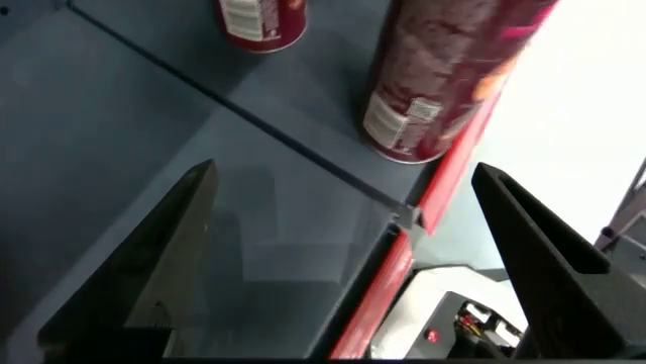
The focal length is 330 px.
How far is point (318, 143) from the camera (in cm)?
21.8
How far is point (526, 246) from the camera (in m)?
0.096
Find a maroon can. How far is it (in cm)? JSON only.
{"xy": [451, 40], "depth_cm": 12.5}
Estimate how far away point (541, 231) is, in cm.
9.3
